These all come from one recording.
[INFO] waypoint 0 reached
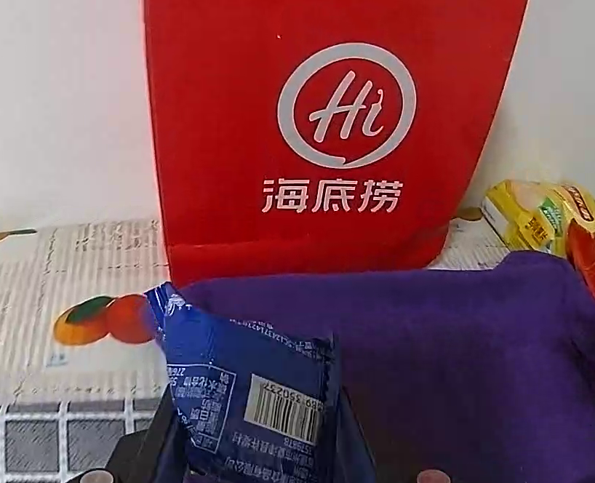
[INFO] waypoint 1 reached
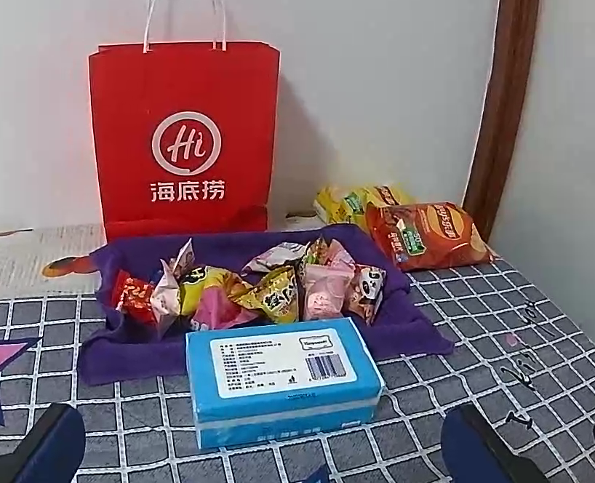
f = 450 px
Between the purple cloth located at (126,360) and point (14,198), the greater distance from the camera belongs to point (14,198).
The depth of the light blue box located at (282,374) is 35 cm.
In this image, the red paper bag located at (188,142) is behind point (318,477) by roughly 20 cm.
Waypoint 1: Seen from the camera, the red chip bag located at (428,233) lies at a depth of 62 cm.
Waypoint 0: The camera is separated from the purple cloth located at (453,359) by 31 cm.
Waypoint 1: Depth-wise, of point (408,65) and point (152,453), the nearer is point (152,453).
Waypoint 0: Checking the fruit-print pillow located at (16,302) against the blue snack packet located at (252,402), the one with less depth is the blue snack packet.
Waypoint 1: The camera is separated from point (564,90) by 65 cm.
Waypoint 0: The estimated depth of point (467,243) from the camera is 43 cm.
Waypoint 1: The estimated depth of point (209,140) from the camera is 53 cm.
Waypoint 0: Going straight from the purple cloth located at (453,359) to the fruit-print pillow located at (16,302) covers 34 cm.
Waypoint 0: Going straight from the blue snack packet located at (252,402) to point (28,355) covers 25 cm.
